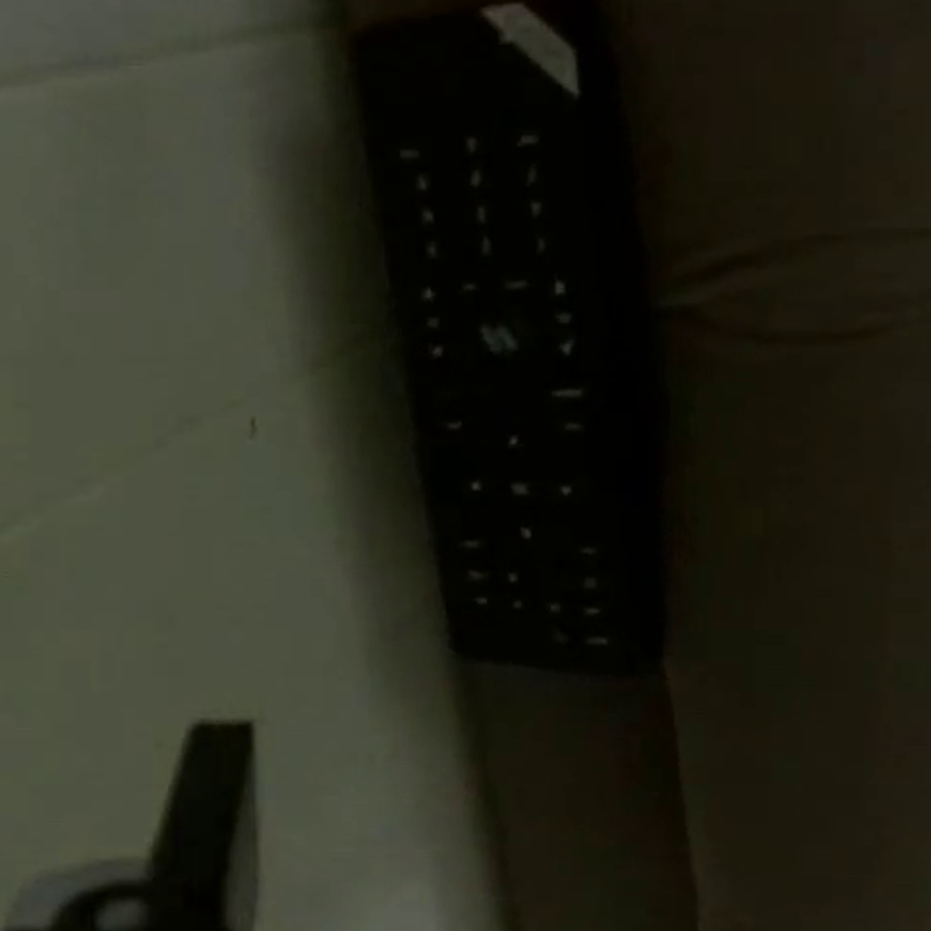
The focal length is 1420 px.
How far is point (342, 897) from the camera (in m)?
0.40
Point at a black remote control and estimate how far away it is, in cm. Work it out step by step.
Location: (493, 126)
Edge pixels: (474, 12), (582, 669)
Span in the image = √((582 - 474)² + (669 - 12)²) = 666 px
Physical span ≈ 15.8 cm
Depth = focal length × physical span / span in the image = 1420 × 15.8 / 666 = 33.7 cm
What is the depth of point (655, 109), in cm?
30.0
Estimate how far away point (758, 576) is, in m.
0.33
